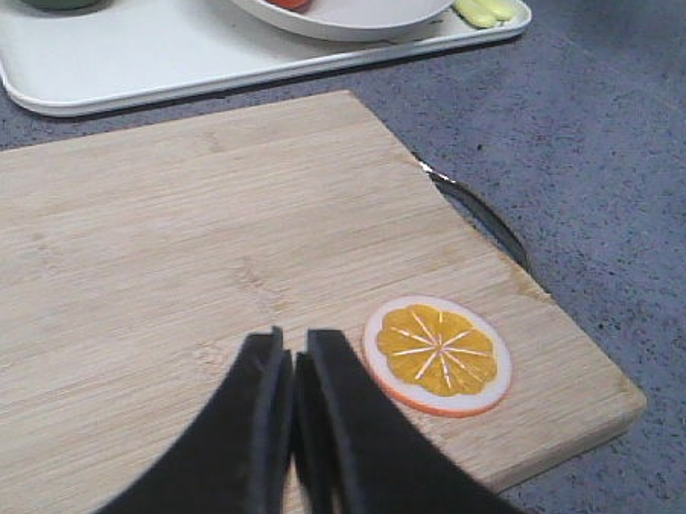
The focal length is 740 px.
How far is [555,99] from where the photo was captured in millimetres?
490

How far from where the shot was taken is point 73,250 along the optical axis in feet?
1.05

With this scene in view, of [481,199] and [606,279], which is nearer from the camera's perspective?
[606,279]

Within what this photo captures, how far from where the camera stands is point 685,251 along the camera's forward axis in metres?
0.39

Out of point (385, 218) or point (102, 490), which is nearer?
point (102, 490)

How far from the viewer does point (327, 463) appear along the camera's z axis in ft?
0.31

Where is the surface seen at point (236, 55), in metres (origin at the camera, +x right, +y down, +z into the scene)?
(-0.069, -0.131, 0.476)

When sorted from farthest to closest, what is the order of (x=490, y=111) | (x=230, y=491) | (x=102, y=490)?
(x=490, y=111) → (x=102, y=490) → (x=230, y=491)

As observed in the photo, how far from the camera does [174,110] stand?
426mm

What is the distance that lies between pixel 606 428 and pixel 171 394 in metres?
0.17

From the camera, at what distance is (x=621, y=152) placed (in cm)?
45.2

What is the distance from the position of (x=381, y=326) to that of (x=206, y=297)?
0.07 m

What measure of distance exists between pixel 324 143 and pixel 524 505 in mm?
202

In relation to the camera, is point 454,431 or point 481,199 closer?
point 454,431

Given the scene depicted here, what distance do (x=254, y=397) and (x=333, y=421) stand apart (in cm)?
1.3

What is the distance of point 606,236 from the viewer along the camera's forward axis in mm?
392

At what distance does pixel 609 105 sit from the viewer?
1.613 ft

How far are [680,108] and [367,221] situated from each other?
26.7 centimetres

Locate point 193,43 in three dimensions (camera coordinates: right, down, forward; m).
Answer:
(-0.098, -0.141, 0.480)

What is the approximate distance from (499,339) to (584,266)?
0.09 meters

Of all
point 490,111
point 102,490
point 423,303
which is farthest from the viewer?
point 490,111

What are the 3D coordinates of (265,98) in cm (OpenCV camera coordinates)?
(-4.7, -9.7, 44.7)

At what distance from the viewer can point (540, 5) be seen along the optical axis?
0.60 m
